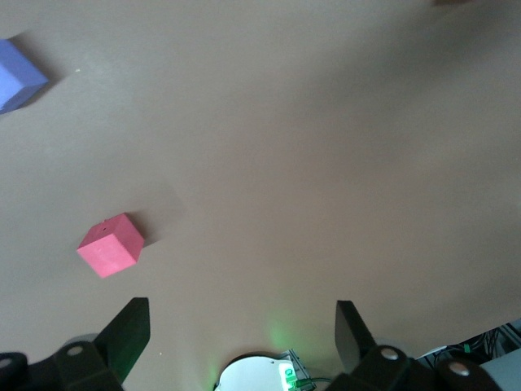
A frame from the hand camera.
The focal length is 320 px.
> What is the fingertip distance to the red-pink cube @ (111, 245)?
34.9 cm.
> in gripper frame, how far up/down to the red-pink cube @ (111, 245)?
2.9 cm down.
